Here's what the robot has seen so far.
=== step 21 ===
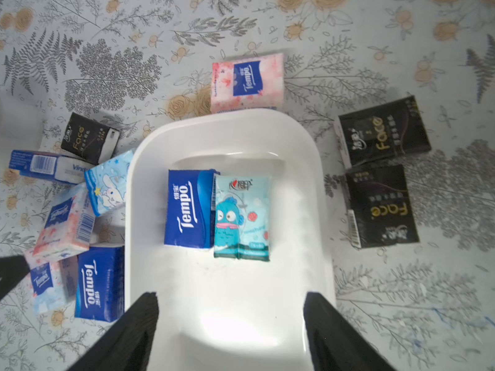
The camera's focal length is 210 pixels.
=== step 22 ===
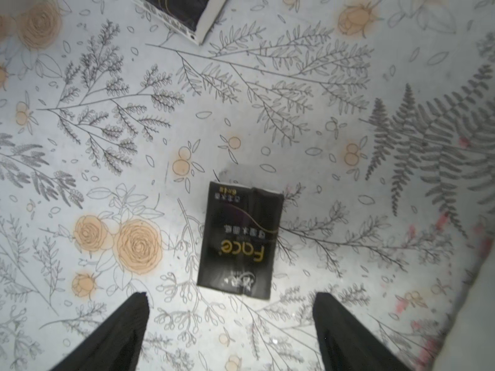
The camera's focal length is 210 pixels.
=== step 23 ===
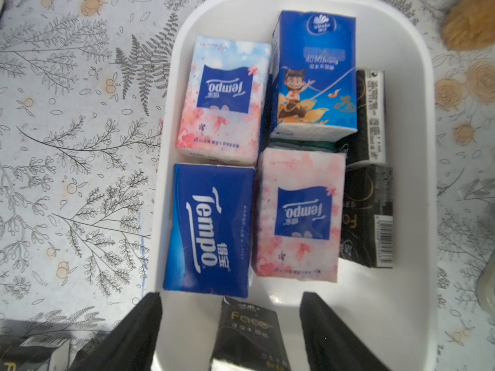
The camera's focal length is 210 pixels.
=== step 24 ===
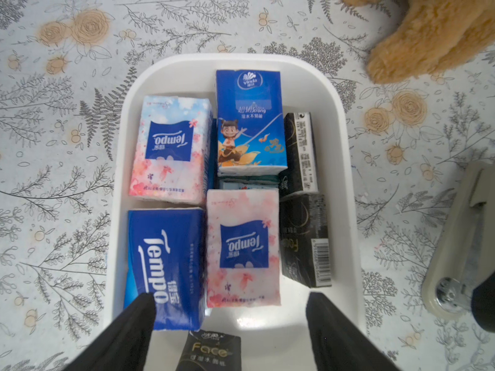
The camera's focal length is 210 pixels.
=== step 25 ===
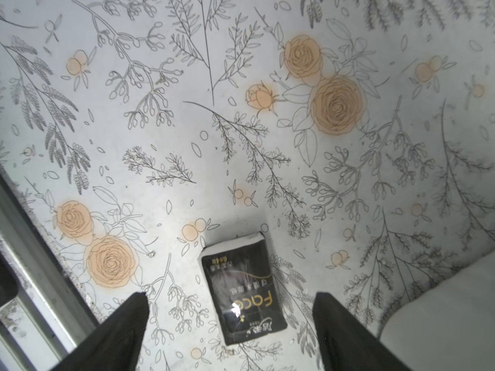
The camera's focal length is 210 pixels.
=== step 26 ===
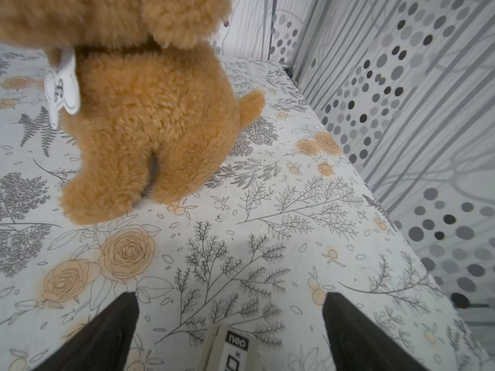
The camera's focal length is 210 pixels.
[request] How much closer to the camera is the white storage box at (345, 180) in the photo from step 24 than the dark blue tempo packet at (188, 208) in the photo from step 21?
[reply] 5.5 centimeters
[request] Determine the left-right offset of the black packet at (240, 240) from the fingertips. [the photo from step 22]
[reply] right 0.5 centimeters
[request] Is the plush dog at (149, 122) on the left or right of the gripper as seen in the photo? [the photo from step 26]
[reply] left
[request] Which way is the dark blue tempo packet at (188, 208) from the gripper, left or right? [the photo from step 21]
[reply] left
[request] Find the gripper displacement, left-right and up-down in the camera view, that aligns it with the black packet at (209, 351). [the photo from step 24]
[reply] left 1.6 centimeters and down 8.3 centimeters
